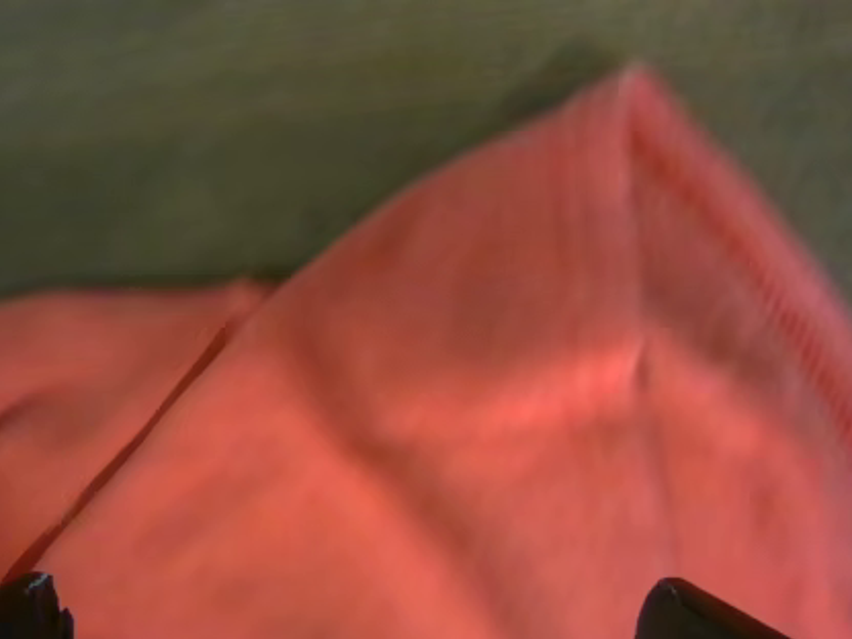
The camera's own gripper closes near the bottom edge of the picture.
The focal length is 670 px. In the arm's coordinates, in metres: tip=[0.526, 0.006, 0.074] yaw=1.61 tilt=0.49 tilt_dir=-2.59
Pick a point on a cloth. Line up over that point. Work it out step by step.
Cloth: at (359, 480)
Going straight down, the gripper lands at: (428, 501)
Error right in the picture ≈ -0.018 m
Error up in the picture ≈ 0.005 m
Picture right, in the arm's axes = (cos(yaw), sin(yaw)) = (cos(1.61), sin(1.61)) = (-0.039, 0.999)
Picture up, in the arm's axes = (-sin(yaw), cos(yaw)) = (-0.999, -0.039)
Move = error right · picture right + error up · picture up = -0.018 · (-0.039, 0.999) + 0.005 · (-0.999, -0.039) = (-0.004, -0.018) m
Target = tip + move = (0.526, 0.006) + (-0.004, -0.018) = (0.522, -0.012) m
Length of the move = √((-0.004)² + (-0.018)²) = 0.018 m
Already lined up (within 0.02 m)? 0.018 < 0.02, so yes
